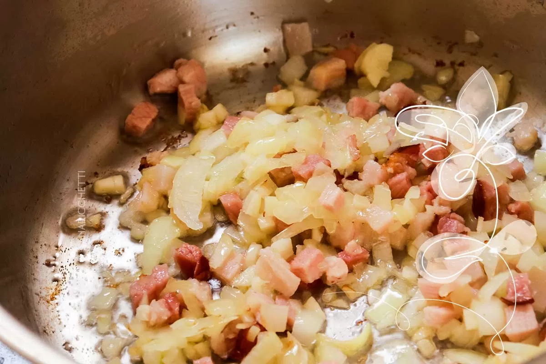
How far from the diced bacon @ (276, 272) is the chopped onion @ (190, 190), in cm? ~4.7 centimetres
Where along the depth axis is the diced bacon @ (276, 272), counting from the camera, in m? ~0.239 metres
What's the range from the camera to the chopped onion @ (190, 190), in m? ~0.262 metres
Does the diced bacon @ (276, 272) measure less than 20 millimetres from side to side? yep
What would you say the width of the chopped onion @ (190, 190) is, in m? ~0.011 metres
